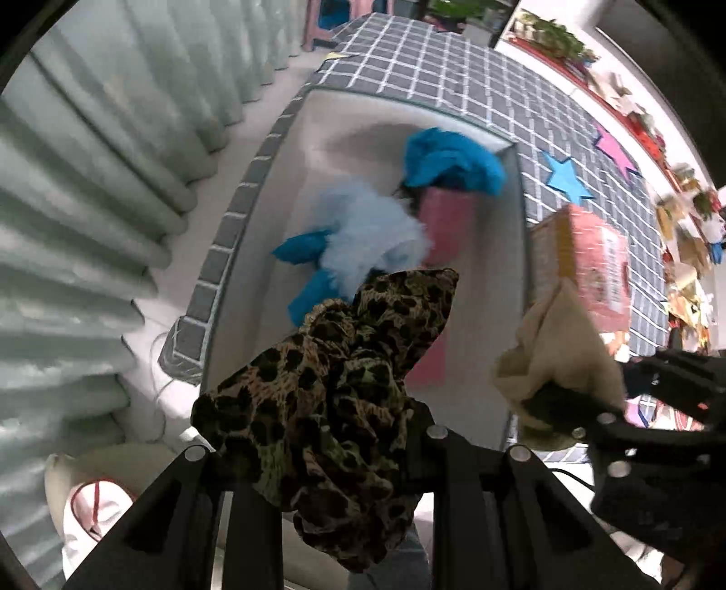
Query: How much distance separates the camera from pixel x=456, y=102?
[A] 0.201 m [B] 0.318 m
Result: B
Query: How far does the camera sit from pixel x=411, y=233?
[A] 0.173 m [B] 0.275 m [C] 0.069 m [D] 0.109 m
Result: A
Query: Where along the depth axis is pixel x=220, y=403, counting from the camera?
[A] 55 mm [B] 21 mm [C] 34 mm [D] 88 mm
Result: A
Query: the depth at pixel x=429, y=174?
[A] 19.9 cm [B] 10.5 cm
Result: A
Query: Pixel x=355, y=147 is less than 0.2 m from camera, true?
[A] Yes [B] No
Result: B
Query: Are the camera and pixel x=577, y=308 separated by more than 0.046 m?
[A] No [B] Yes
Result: B
